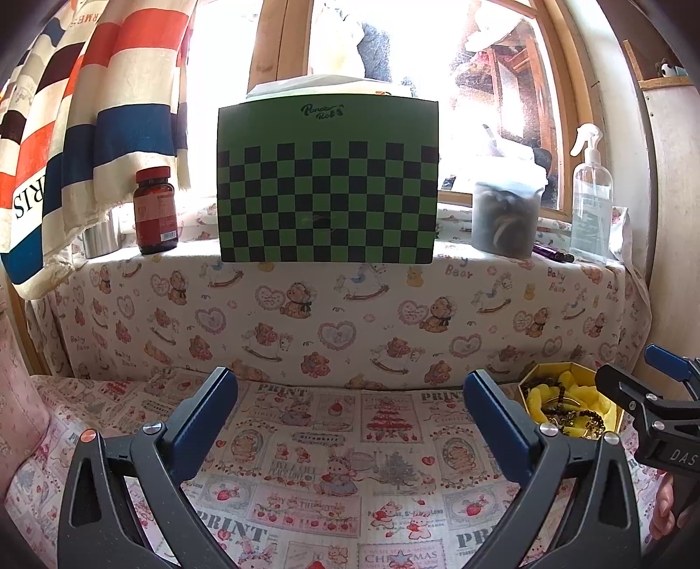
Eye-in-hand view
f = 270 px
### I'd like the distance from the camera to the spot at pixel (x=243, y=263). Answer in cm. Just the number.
23.0

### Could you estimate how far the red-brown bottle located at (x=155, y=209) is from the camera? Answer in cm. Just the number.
23.6

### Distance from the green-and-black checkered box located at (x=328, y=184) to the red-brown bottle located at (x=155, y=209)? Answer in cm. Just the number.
20.9

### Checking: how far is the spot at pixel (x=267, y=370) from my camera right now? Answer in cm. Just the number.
27.2

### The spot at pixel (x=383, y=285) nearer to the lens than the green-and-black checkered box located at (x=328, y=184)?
nope

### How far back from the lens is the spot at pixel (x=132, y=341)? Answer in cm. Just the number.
26.4

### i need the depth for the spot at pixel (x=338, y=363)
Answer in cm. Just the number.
26.8

